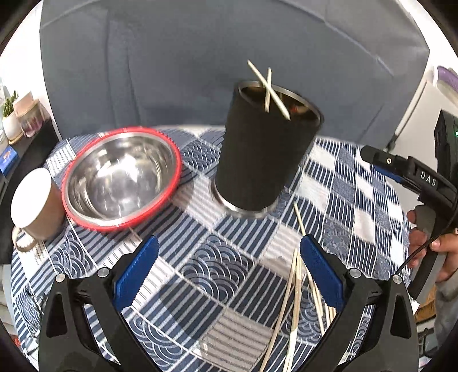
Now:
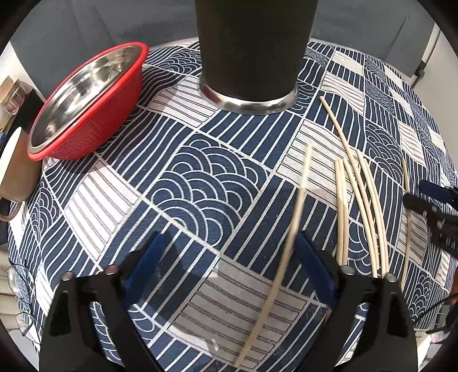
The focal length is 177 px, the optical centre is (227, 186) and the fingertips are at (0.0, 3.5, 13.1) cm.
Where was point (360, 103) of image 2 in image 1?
[324, 202]
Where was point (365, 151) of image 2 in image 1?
[320, 241]
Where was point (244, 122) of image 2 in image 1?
[241, 225]
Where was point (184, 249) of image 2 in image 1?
[204, 304]
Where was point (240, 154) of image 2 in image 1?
[239, 250]
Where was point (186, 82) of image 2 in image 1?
[200, 182]
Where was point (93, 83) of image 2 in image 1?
[122, 154]
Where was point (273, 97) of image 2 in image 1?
[261, 207]
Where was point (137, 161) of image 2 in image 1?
[169, 246]
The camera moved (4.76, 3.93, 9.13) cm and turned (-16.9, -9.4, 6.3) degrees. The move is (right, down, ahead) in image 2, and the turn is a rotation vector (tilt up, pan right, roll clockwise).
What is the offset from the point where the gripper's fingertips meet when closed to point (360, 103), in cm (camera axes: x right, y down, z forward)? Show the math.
Same point in image 1: (324, 202)
Lens distortion: too large to triangulate
Estimated depth ~ 17.7 cm
Right of the camera ~ 18.8 cm
Down from the camera ~ -11.8 cm
Offset = (right, down, depth) - fingertips = (18.8, -11.8, 17.7) - (0.0, 3.5, 13.1) = (18.8, -15.3, 4.6) cm
Would the fingertips close on that exact spot? no
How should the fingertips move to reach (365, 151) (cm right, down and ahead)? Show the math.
Same point in image 1: (320, 241)
Lens distortion: too large to triangulate
Estimated depth ~ 14.6 cm
Right of the camera ~ 15.0 cm
Down from the camera ~ -3.9 cm
Offset = (right, down, depth) - fingertips = (15.0, -3.9, 14.6) - (0.0, 3.5, 13.1) = (15.0, -7.4, 1.5) cm
Would the fingertips close on that exact spot? no
